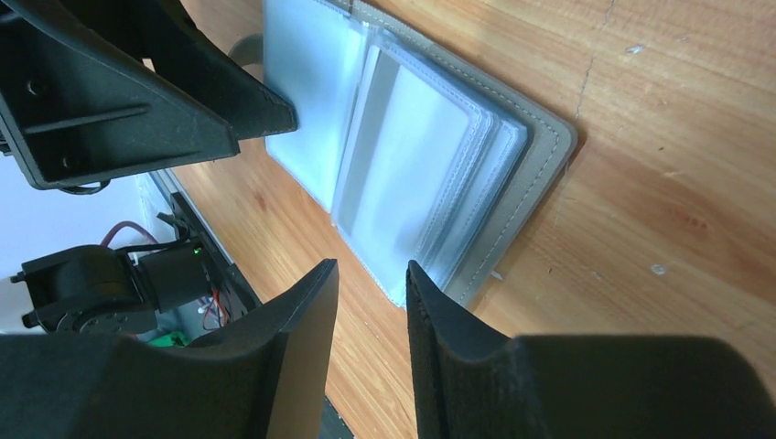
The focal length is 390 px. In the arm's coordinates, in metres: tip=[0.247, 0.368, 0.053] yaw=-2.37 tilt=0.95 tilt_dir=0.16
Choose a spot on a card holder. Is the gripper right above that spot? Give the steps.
Card holder: pixel (415, 150)
Going straight down, the gripper lands at: (407, 252)
Offset right in the picture ≈ 0.004 m
Offset up in the picture ≈ 0.043 m
Picture right, in the arm's axes = (cos(yaw), sin(yaw)) = (cos(-2.37), sin(-2.37)) = (-0.717, -0.697)
Picture up, in the arm's axes = (-sin(yaw), cos(yaw)) = (0.697, -0.717)
Move = offset right · picture right + offset up · picture up = 0.004 · (-0.717, -0.697) + 0.043 · (0.697, -0.717) = (0.027, -0.034) m
New position = tip + move = (0.247, 0.368) + (0.027, -0.034) = (0.274, 0.334) m
Length of the move = √(0.027² + (-0.034)²) = 0.043 m
Lined up (within 0.02 m)? 0.043 ≥ 0.02, so no
